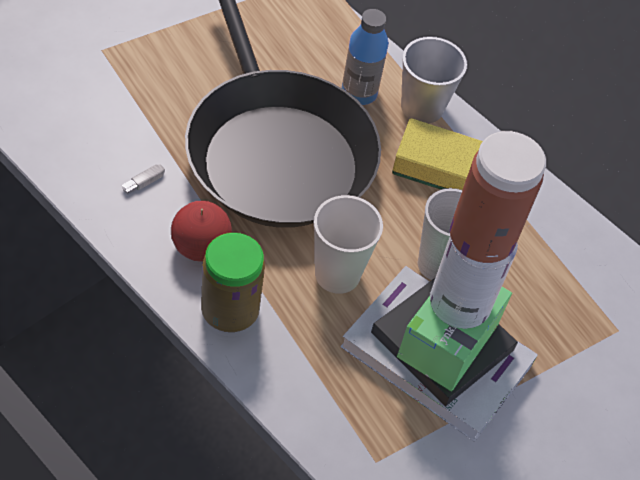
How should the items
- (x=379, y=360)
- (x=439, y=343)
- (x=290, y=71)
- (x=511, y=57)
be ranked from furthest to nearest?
(x=511, y=57) > (x=290, y=71) > (x=379, y=360) > (x=439, y=343)

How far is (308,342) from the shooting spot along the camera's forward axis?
132.2 centimetres

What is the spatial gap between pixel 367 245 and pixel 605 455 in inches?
13.82

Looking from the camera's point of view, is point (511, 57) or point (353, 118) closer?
point (353, 118)

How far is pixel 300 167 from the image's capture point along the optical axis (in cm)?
146.0

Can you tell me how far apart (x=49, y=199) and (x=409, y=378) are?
0.480 meters

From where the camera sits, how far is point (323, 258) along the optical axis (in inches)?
51.50

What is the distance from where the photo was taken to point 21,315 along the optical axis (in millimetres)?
2275

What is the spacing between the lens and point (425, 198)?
1.458 metres

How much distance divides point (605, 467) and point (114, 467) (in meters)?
1.153

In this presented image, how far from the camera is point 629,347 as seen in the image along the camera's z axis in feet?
4.475

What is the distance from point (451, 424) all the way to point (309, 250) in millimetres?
271

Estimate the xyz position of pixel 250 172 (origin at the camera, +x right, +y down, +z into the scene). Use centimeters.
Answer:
(-8.6, -8.3, 144.7)

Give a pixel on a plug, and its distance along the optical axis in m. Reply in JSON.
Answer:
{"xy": [144, 179], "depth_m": 1.414}

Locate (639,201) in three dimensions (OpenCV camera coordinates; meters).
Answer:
(0.732, -0.088, 2.679)

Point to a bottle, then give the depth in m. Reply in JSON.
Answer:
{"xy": [366, 57], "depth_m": 1.463}

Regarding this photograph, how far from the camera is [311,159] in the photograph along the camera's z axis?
1469 millimetres

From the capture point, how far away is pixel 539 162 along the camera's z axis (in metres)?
1.033

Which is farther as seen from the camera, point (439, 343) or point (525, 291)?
point (525, 291)
